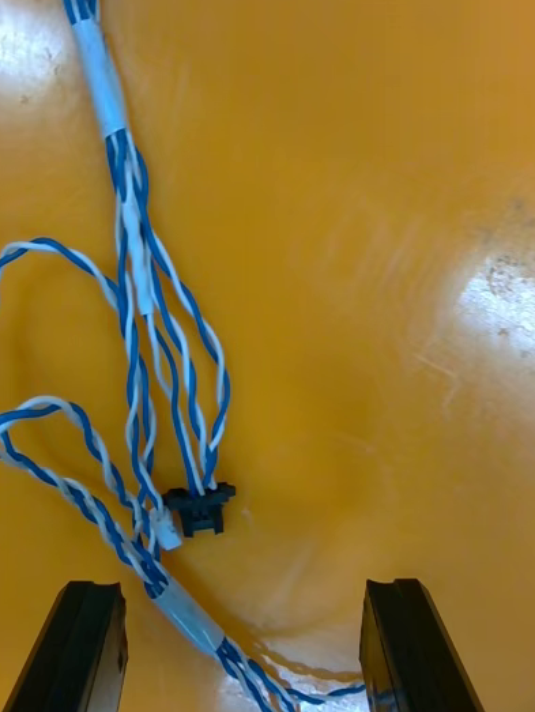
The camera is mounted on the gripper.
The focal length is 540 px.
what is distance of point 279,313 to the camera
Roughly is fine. Somewhere near 11 centimetres.
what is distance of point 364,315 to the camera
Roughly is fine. Somewhere near 11 centimetres.
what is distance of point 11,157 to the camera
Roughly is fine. Somewhere near 10 centimetres.
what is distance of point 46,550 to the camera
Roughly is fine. Somewhere near 12 centimetres.
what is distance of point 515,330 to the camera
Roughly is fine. Somewhere near 11 centimetres.
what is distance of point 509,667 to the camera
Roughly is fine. Somewhere near 13 centimetres.
